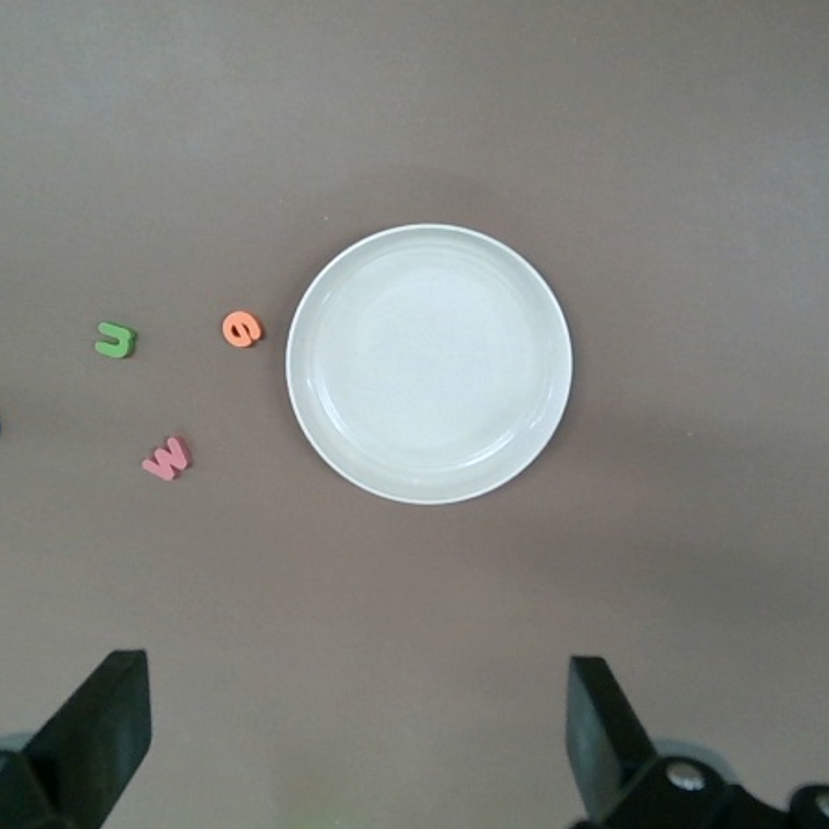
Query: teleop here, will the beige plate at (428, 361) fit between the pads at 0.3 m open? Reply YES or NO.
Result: YES
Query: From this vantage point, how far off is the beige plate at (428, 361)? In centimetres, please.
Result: 51.6
